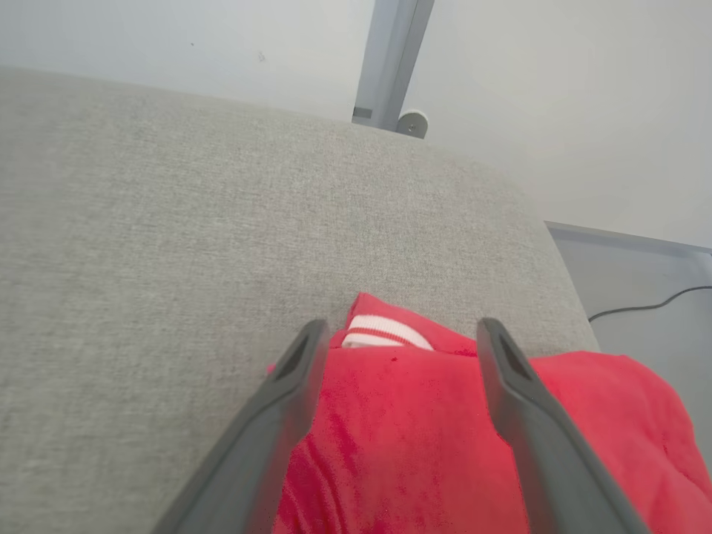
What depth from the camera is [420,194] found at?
271 mm

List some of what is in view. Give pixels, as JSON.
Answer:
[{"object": "floor", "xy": [668, 311]}, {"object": "garment", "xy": [409, 437]}]

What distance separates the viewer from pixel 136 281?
174 mm

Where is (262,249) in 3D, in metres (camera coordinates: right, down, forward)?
(-0.050, -0.010, 0.202)

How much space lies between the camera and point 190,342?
16.4 cm

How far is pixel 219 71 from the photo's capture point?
42.0 cm

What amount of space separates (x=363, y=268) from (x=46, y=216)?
15.5cm

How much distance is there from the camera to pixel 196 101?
0.269 meters

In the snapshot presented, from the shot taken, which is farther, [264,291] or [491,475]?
[264,291]

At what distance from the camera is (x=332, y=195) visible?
0.243 m

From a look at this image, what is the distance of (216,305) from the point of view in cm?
17.7

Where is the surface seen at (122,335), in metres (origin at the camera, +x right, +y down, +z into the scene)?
(-0.096, 0.028, 0.159)

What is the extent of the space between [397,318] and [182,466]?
0.328ft

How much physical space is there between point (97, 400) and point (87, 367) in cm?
1.4

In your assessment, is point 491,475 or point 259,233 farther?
point 259,233

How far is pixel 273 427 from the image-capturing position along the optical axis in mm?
76

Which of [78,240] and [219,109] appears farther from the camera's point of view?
[219,109]

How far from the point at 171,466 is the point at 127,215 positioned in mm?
123
